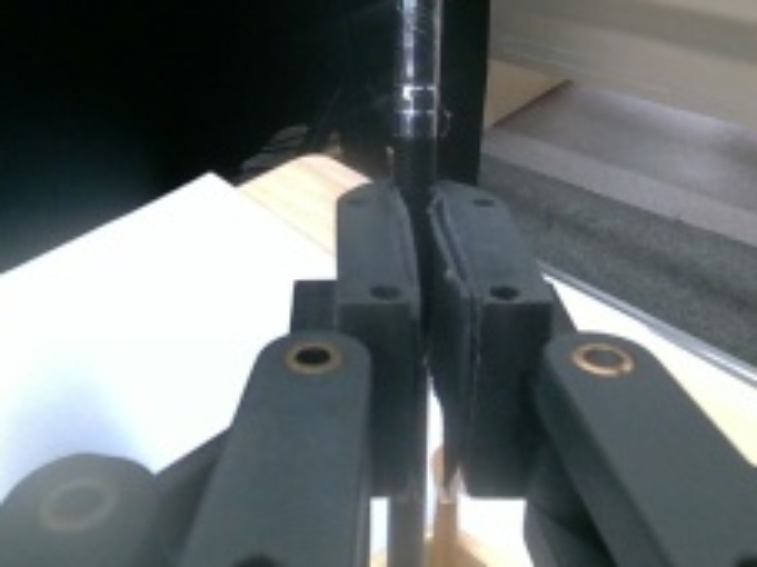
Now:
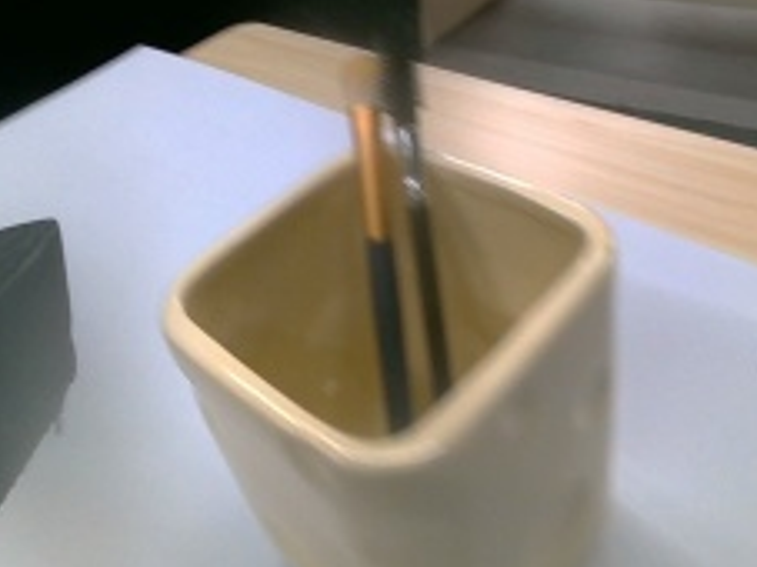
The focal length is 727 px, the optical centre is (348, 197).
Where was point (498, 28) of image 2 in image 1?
[558, 117]
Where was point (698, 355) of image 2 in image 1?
out of view
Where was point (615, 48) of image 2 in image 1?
[676, 155]
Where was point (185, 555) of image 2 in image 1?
out of view
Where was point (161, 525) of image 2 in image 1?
out of view
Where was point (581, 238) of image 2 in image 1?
out of view
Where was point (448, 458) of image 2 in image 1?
out of view
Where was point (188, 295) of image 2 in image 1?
out of view
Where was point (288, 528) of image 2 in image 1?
out of view
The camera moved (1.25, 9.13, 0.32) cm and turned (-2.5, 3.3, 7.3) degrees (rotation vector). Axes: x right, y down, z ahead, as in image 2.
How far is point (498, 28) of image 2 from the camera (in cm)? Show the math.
Same point in image 1: (558, 117)
Lens distortion: small
Corrected for the turn = (558, 117) rotated by (2.5, -3.3, -7.3) degrees = (501, 63)
Parallax in y = 63 - 28 = 35 px
Pixels from centre = 63 - 197 = -134 px
Depth = (focal length × move down - pixels from centre × move ahead) / parallax = (727 × 9.13 - (-134) × 0.32) / 35 = (6637.51 - (-42.88)) / 35 = 6680.39 / 35 = 190.9 cm
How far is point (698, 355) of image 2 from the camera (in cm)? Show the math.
Same point in image 1: out of view, so can't triangulate
Depth by eye ≈ 25.3 cm
